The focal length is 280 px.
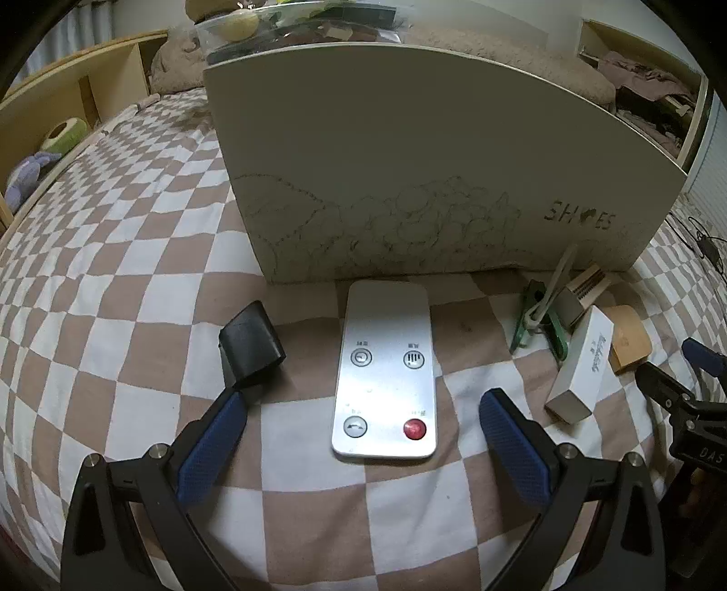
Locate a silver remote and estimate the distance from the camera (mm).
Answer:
[385, 368], 108 mm

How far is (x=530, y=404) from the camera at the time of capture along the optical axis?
0.104m

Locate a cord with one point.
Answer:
[540, 318]

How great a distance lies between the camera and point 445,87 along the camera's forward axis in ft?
0.224

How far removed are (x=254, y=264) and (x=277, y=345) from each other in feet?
0.232

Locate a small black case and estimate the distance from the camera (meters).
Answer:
[250, 345], 0.098 meters

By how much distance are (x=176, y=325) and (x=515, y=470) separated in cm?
16.1

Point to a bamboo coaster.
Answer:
(629, 339)

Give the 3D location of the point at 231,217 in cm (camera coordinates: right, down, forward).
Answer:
(-9.4, -6.8, 17.8)

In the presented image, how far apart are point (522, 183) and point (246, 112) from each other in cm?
11.7

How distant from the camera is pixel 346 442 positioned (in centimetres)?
9.1

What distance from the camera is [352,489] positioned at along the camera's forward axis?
84 millimetres

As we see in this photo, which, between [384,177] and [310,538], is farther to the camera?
[384,177]

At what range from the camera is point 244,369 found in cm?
9.4

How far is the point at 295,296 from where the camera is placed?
0.458 ft

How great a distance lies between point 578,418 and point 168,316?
8.17 inches

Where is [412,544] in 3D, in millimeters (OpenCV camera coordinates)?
(18, 83, 72)

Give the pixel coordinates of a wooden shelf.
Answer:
(68, 105)

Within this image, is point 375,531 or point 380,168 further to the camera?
point 380,168

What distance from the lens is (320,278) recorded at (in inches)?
5.76

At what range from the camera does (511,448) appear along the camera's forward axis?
2.99 inches

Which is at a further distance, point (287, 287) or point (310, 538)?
point (287, 287)

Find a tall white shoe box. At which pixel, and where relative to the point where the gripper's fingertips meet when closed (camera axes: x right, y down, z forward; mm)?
(432, 181), offset (29, -88, -28)
